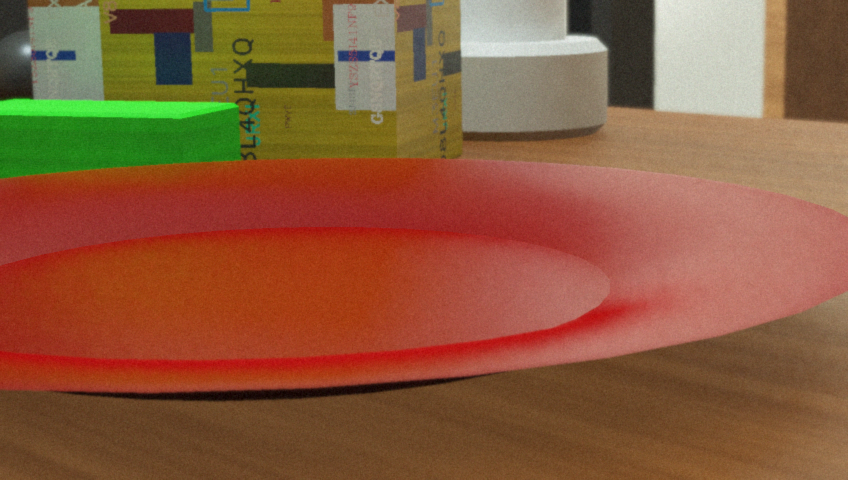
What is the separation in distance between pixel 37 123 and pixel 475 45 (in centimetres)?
18.5

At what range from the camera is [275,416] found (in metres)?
0.222

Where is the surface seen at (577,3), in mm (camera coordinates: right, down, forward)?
(159, -244, 1581)

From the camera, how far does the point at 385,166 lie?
1.284 feet

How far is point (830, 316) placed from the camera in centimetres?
27.7

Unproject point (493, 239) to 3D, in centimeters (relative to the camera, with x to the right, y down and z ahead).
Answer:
(1.5, 0.0, 33.7)

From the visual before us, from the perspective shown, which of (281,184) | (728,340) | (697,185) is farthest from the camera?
(281,184)

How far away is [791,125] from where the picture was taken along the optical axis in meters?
0.591

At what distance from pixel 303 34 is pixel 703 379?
24.3 cm

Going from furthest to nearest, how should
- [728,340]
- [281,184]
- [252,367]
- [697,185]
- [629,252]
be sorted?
[281,184] > [697,185] > [629,252] > [728,340] > [252,367]

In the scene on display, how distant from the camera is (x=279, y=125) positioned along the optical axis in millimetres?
459

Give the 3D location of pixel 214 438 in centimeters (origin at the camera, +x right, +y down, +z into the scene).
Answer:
(-2.9, 2.7, 21.2)

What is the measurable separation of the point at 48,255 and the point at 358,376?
15.6cm

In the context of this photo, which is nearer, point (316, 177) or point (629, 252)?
point (629, 252)

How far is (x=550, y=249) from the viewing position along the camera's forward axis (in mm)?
325

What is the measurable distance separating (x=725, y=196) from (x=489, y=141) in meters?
0.229

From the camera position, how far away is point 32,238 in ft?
1.098

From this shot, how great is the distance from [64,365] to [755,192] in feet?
0.574

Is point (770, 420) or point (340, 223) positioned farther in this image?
point (340, 223)

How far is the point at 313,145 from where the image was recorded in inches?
17.98

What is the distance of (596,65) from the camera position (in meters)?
0.562

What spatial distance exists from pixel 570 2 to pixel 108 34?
3.780 ft
